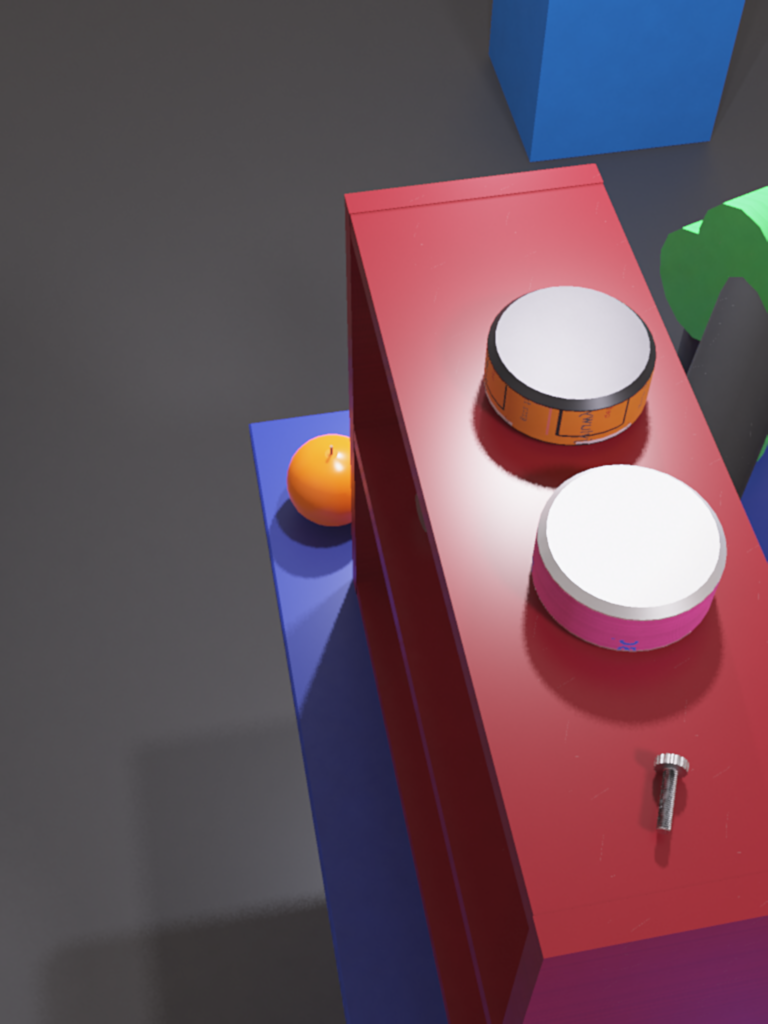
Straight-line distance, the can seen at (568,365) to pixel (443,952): 46 cm.
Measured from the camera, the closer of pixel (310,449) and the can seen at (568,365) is the can seen at (568,365).
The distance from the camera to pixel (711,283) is 102 cm.
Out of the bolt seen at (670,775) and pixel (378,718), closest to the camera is the bolt seen at (670,775).
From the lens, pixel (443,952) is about 91 cm away.
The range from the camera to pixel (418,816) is 97 cm.
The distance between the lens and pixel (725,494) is 66 cm.
